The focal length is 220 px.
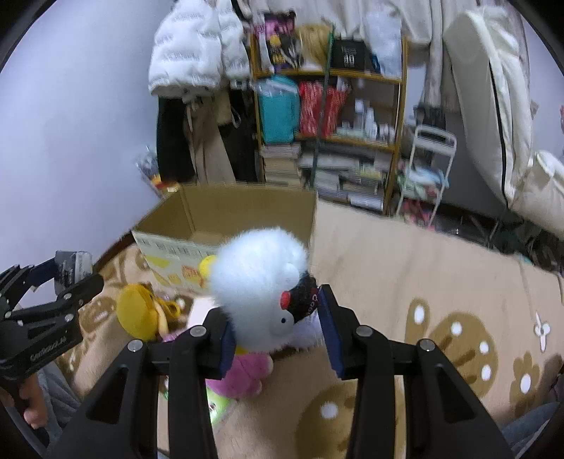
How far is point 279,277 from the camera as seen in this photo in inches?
3.71

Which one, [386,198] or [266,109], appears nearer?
[266,109]

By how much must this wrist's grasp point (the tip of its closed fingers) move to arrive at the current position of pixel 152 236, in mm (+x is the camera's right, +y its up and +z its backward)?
(-162, 34, -111)

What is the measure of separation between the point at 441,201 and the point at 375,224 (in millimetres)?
1087

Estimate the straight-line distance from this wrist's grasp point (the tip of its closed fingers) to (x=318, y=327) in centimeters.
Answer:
11.8

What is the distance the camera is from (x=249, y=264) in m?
0.092

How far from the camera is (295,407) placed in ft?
0.623

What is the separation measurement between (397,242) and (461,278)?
0.509 feet

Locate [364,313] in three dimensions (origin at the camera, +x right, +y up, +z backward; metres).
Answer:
(0.119, -0.113, -0.279)

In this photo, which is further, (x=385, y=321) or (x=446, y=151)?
(x=446, y=151)

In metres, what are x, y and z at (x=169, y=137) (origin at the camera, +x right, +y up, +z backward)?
(-0.521, 0.455, -0.851)

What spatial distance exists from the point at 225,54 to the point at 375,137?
0.778 meters

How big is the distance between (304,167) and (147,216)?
0.896 metres

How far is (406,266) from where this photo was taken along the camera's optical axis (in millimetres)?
338

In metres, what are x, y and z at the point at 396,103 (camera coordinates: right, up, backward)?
(0.598, 0.676, -0.860)

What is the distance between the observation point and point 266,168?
3.613 ft

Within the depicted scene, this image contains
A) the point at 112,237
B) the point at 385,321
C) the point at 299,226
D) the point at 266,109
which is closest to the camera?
the point at 385,321

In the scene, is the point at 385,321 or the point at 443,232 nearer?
the point at 385,321

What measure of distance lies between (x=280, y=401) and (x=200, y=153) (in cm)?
109.6

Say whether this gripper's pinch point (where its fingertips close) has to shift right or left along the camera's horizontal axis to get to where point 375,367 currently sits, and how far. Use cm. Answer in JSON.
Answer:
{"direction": "right", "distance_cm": 2.8}

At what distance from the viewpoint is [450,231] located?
964mm

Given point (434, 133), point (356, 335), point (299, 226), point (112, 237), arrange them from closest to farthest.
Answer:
point (356, 335) < point (299, 226) < point (434, 133) < point (112, 237)

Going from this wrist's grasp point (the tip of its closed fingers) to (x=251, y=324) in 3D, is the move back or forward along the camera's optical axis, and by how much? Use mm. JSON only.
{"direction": "back", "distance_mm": 39}

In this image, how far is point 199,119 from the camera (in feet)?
2.899

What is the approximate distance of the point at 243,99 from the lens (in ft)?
3.383

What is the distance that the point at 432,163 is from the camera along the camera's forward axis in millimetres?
871

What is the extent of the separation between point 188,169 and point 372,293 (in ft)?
3.342
